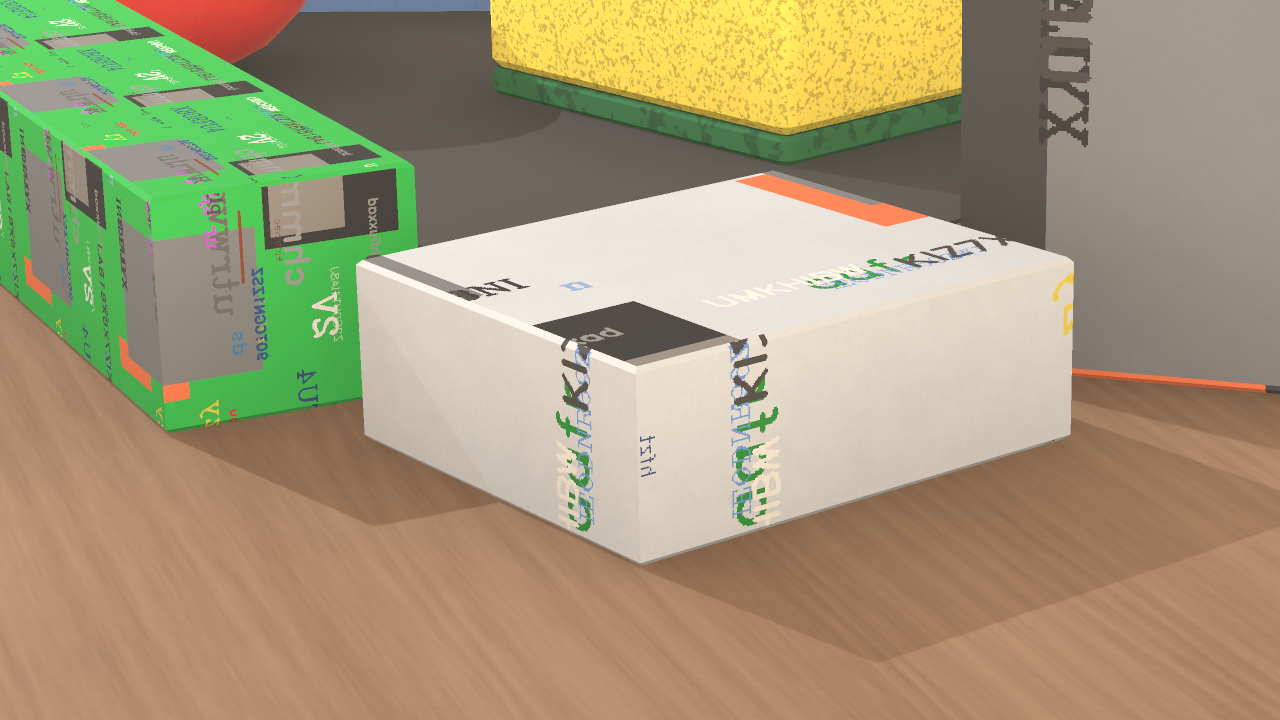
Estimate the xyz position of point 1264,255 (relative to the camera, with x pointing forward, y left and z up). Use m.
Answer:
(0.490, -0.097, 0.016)

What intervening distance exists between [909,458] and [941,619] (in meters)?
0.050

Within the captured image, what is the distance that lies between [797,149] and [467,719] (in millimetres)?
271

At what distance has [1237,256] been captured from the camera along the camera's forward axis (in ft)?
1.612

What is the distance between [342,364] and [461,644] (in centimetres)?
10.2

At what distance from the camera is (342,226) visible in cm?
49.6

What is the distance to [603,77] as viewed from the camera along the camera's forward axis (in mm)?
676

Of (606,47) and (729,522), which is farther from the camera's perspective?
(606,47)

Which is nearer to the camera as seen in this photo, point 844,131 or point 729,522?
point 729,522

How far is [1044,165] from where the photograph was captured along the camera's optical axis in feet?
1.633

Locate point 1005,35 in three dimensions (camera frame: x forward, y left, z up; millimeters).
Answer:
(493, -57, 51)

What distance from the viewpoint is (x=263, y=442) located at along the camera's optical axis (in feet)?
1.601

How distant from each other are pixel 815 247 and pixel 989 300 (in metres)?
0.031

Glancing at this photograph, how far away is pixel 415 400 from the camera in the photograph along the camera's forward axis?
47.4cm

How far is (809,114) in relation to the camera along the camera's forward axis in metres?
0.639

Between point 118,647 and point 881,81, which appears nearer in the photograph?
point 118,647

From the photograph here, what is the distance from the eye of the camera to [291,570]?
1.433 ft
